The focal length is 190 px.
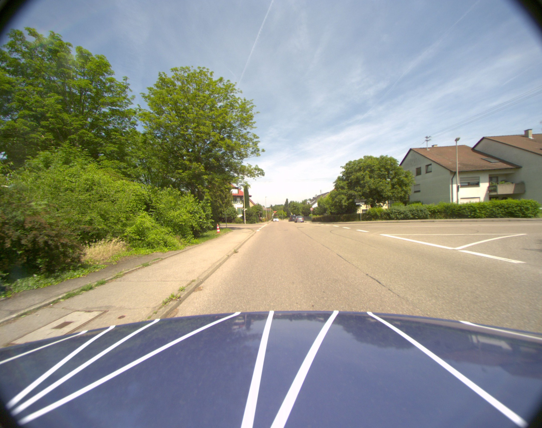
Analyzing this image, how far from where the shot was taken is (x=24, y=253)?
3608mm

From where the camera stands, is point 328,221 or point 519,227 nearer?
point 519,227

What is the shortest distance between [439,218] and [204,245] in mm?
24200

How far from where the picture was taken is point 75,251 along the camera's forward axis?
448 centimetres

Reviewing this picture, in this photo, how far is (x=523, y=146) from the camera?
24705 mm

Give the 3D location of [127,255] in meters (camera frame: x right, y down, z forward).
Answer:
(-5.16, 1.42, 6.82)

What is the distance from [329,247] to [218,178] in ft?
40.9

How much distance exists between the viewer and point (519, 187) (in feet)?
78.6

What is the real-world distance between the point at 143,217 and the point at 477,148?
145 ft

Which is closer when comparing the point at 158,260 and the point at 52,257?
the point at 52,257

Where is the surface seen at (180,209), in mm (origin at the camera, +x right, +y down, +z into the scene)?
(-4574, -307, 9558)

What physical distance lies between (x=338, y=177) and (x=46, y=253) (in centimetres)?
2916

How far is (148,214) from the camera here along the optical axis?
405 inches

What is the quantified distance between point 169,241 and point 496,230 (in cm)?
1785

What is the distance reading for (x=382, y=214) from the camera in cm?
2357

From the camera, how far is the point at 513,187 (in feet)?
78.8

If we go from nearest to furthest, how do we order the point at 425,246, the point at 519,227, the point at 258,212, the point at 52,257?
the point at 52,257 → the point at 425,246 → the point at 519,227 → the point at 258,212

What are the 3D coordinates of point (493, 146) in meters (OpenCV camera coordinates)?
(31.67, -9.91, 27.24)

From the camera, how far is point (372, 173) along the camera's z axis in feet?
84.4

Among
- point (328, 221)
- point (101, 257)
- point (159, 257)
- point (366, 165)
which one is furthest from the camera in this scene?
point (328, 221)

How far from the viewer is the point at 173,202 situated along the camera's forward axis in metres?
10.4

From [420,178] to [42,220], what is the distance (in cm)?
3976

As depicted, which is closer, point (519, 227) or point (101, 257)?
point (101, 257)
